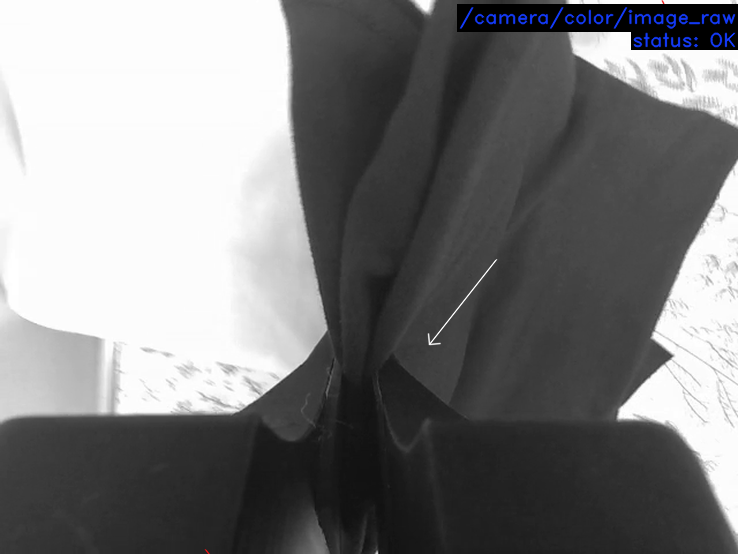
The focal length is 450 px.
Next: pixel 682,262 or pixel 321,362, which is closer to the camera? pixel 321,362
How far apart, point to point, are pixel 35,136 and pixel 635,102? roughly 13.9 in
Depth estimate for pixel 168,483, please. roughly 1.2 in
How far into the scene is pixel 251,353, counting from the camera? roughly 11.8 in
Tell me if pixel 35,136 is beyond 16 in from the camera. no
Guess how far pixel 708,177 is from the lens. roughly 9.4 in
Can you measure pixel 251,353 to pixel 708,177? roughly 11.2 in
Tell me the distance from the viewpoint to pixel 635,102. roughly 9.0 in
